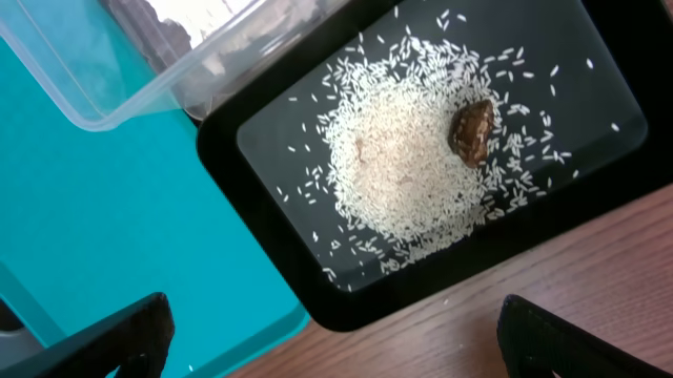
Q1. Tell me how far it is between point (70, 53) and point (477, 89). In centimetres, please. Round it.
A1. About 25 centimetres.

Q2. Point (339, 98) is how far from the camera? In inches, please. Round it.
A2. About 10 inches.

